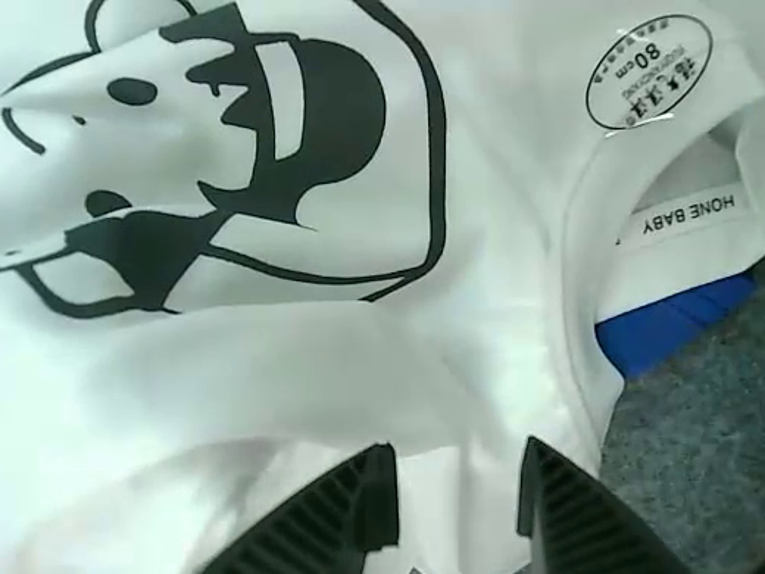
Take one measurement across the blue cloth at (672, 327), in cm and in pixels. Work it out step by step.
True size ≈ 4.3 cm
Endpoints: (605, 353), (742, 302)
Size in pixels = √((742 − 605)² + (353 − 302)²) = 146 px
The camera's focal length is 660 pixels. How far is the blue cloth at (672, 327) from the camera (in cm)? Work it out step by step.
Distance from the camera = focal length × true size ÷ size in pixels = 660 × 4.3 ÷ 146 = 19.4 cm
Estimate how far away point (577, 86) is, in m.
0.17
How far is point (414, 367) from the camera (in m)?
0.16
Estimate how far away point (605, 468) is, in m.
0.22
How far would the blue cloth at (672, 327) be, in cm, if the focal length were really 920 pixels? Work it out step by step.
Distance from the camera = focal length × true size ÷ size in pixels = 920 × 4.3 ÷ 146 = 27.1 cm
